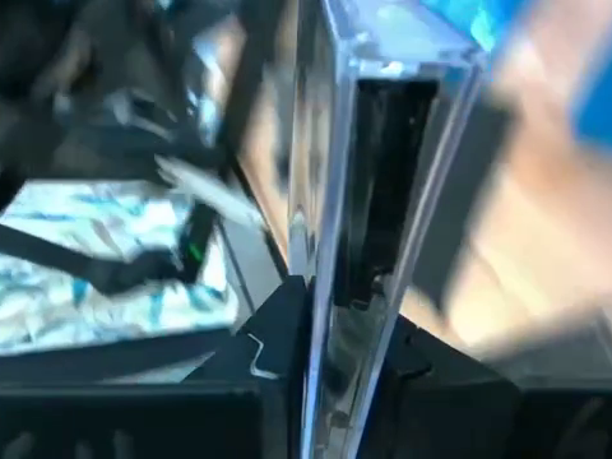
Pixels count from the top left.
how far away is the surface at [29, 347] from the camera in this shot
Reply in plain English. The surface at [29, 347] appears at a camera distance of 216 cm.
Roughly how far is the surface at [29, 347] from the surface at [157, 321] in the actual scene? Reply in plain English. The straight-line distance between the surface at [29, 347] and the surface at [157, 321] is 69 cm.
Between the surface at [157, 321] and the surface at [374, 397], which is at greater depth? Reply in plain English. When the surface at [157, 321] and the surface at [374, 397] are compared by camera distance, the farther is the surface at [157, 321].
